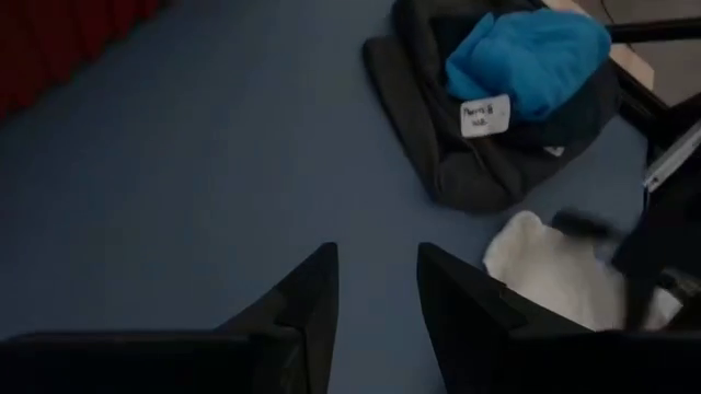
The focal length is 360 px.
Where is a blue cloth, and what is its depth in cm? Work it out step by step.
Location: (529, 55)
Edges: (467, 37), (585, 79)
Size in pixels = √((585 − 467)² + (79 − 37)²) = 125 px
Real size ≈ 13.0 cm
Depth = focal length × real size ÷ size in pixels = 360 × 13.0 ÷ 125 = 37.4 cm
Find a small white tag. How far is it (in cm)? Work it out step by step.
Location: (485, 114)
Edges: (461, 121), (509, 112)
Size in pixels = √((509 − 461)² + (121 − 112)²) = 49 px
Real size ≈ 4.7 cm
Depth = focal length × real size ÷ size in pixels = 360 × 4.7 ÷ 49 = 34.5 cm
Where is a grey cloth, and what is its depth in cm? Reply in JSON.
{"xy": [480, 173], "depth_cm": 36.6}
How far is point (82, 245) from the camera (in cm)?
25.2
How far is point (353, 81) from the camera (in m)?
0.392
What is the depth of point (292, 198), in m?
0.319
